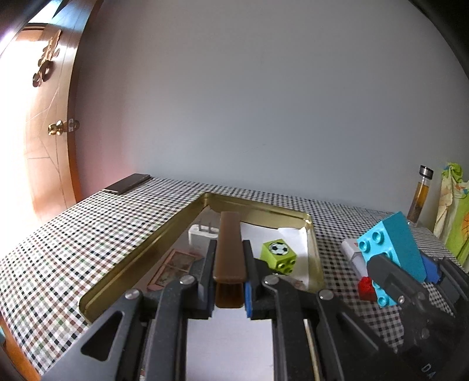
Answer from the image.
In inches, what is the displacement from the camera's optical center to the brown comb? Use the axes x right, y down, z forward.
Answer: [0.0, 1.4, 3.4]
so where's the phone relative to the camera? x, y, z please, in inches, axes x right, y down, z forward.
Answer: [-11.5, -2.2, 18.7]
